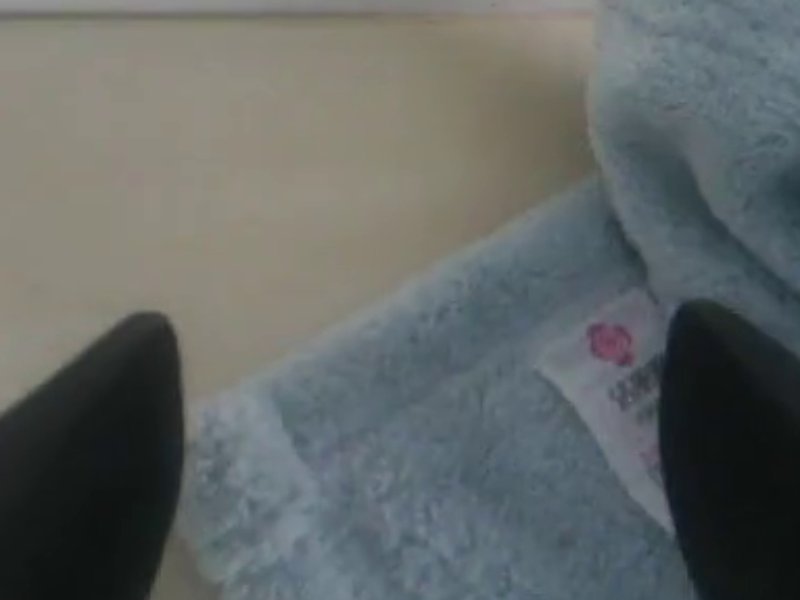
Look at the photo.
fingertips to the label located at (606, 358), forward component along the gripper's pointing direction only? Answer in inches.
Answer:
2.2
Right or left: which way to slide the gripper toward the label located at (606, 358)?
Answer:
right
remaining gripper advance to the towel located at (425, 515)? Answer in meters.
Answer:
0.031
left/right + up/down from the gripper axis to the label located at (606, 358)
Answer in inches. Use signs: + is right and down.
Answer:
1.2, 1.0
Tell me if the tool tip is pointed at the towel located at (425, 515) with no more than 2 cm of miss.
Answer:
No.
